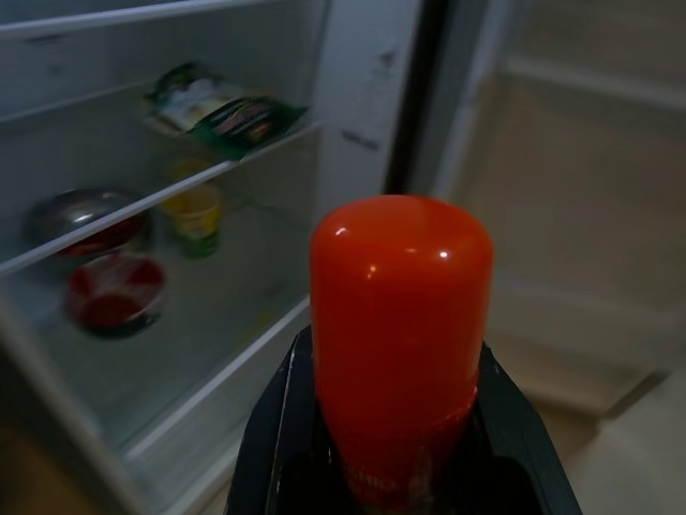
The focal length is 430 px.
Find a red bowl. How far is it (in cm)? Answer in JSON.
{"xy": [113, 292], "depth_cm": 63.2}
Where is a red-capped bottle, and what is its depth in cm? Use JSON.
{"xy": [400, 312], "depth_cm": 5.9}
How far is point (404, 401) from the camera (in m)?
0.062
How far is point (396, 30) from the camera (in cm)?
56.9
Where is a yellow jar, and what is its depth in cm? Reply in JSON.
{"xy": [197, 215], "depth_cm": 68.0}
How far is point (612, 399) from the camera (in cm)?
93.5
